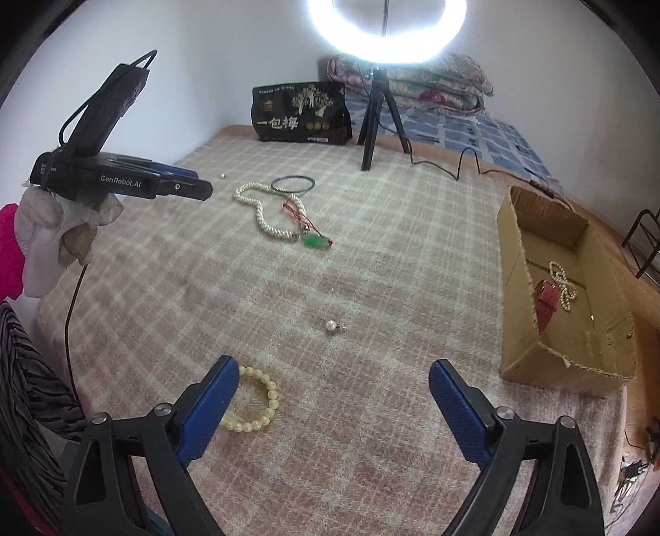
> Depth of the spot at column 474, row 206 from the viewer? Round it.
roughly 34 centimeters
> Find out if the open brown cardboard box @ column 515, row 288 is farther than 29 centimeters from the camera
no
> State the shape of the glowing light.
ring-shaped
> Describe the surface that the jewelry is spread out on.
a beige checked cloth
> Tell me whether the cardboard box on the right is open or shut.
open
